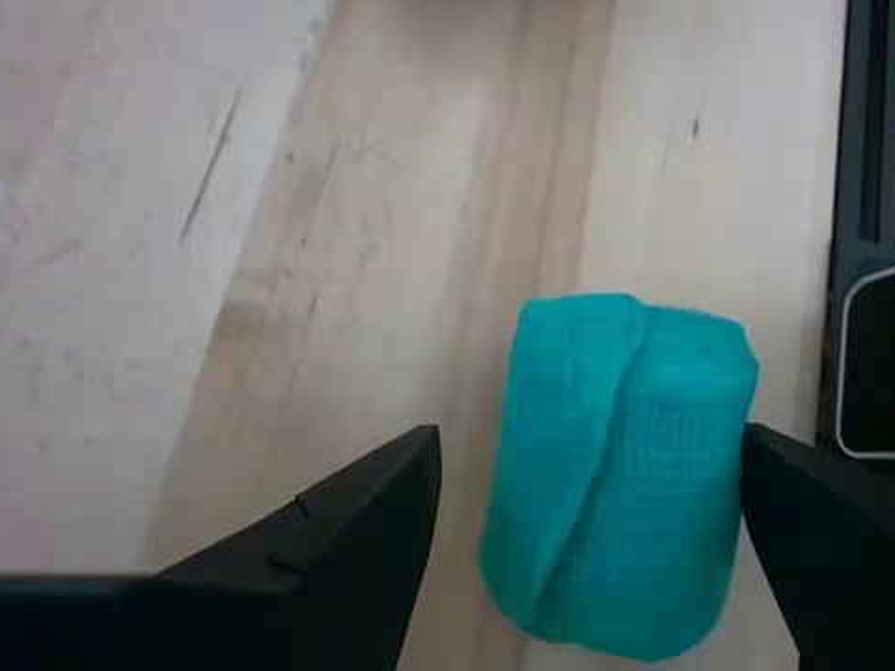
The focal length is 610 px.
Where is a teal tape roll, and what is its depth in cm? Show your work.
Position in the image: (612, 513)
Edge pixels: (498, 456), (738, 494)
Size in the image = √((738 − 498)² + (494 − 456)²) = 243 px
Physical size ≈ 4.0 cm
Depth = focal length × physical size / size in the image = 610 × 4.0 / 243 = 10.0 cm
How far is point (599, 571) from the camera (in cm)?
9.6
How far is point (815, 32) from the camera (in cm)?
17.7
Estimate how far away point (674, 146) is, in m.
0.158
